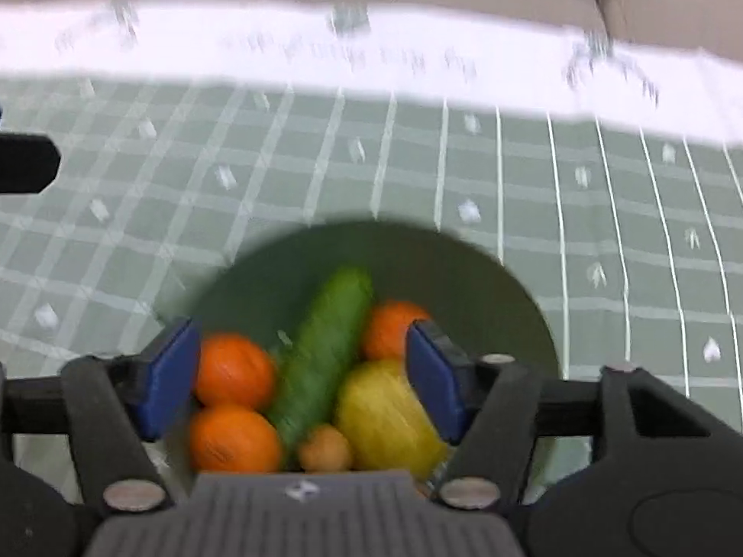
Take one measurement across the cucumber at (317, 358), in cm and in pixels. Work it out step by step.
True span ~ 3.4 cm
Opposite edges: (292, 346), (348, 373)
Span in pixels = sqrt((348 - 292)**2 + (373 - 346)**2) = 62 px
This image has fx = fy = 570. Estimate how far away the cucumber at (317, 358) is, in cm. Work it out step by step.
Distance from the camera = focal length * true span / span in pixels = 570 * 3.4 / 62 = 31.3 cm
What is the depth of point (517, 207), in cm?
41.7
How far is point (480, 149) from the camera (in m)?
0.462
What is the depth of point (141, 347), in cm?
36.4
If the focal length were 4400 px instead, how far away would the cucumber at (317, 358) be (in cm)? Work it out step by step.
Distance from the camera = focal length * true span / span in pixels = 4400 * 3.4 / 62 = 241.3 cm
